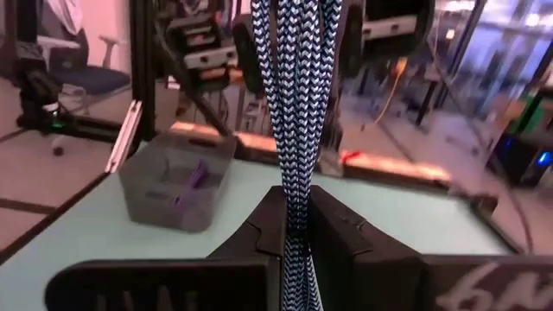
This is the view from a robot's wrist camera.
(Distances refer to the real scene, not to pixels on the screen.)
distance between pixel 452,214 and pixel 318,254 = 58.9cm
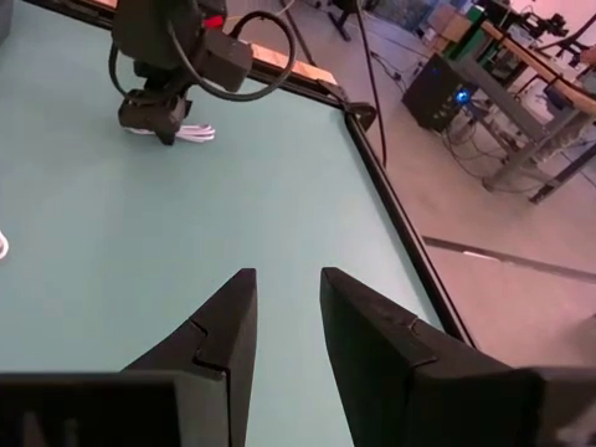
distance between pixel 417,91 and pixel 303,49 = 103.0cm
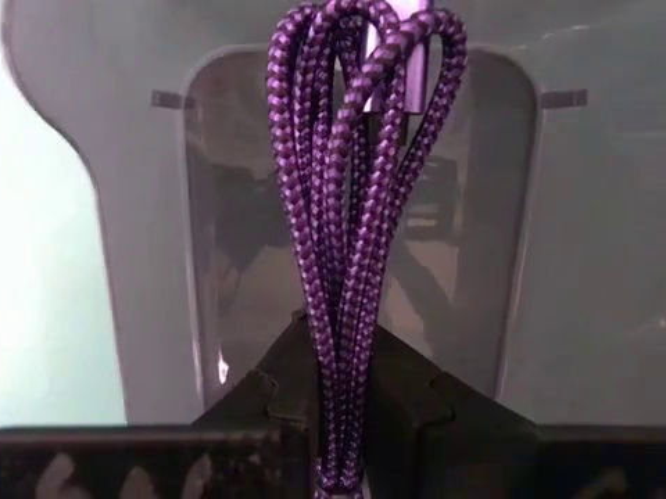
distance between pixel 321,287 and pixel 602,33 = 13.0cm
